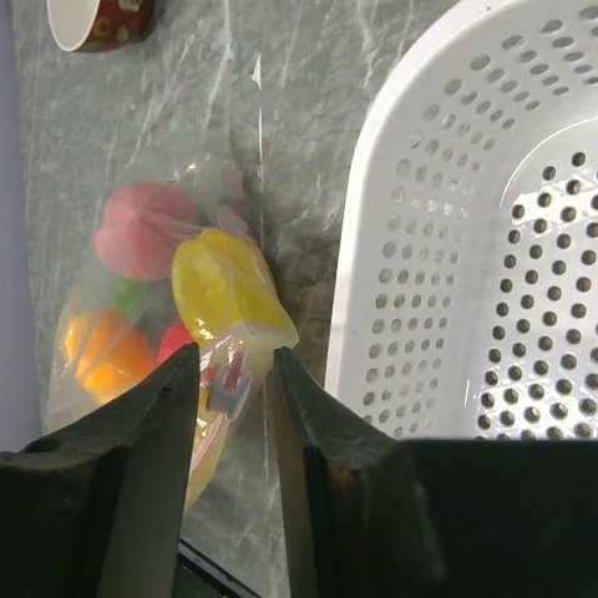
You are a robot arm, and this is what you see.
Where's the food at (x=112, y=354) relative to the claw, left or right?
left

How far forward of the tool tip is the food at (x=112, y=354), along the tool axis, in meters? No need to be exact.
0.11

